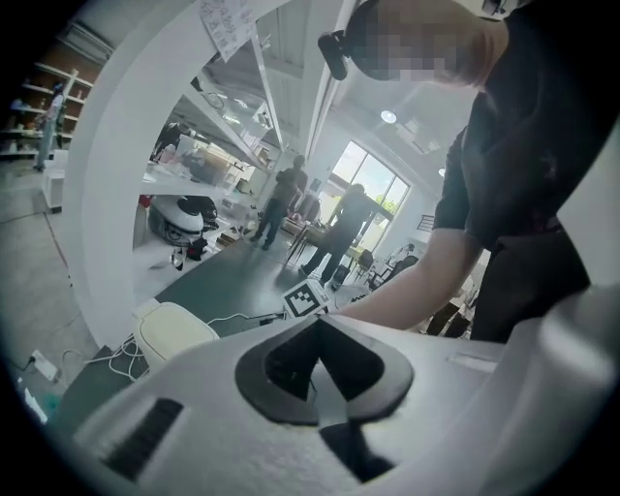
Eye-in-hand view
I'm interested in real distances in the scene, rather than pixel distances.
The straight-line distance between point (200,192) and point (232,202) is 1.04 meters.
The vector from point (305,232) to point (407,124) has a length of 4.66 meters.
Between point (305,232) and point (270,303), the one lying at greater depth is point (305,232).
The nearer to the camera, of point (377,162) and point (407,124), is point (407,124).
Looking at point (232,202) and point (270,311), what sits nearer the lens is point (270,311).
